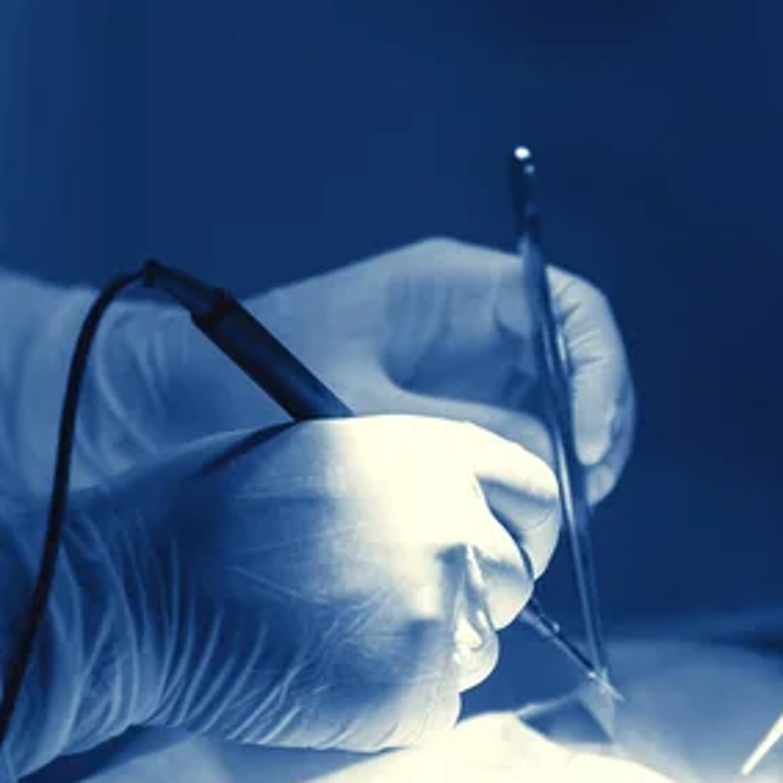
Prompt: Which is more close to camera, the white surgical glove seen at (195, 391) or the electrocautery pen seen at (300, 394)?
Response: the electrocautery pen

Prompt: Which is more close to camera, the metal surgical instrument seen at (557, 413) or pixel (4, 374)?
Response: the metal surgical instrument seen at (557, 413)

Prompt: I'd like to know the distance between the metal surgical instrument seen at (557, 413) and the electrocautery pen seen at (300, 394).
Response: approximately 4.4 in

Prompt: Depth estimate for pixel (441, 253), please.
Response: approximately 25.1 in

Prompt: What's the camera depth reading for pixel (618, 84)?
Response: approximately 23.6 in

